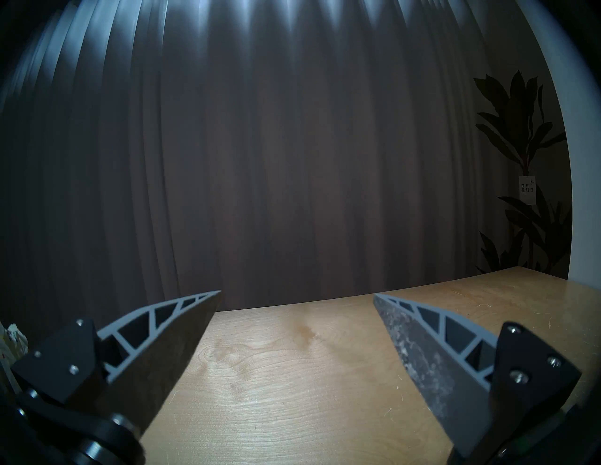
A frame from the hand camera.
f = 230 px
i need the depth for pixel x=108, y=189
In cm, please. Digits only. 101.6
Can you measure pixel x=314, y=238 to pixel x=485, y=57? In cm, please. Digits only. 149.4
I need the actual distance from pixel x=108, y=189 to pixel x=346, y=253, not the on-screen one. In cm, please. Digits only. 122.5
camera to pixel x=314, y=238 distance pls
In cm, please. Digits only. 110.6
From where this photo was taken, how far away is pixel x=371, y=194? In cm, please. Digits only. 106.3
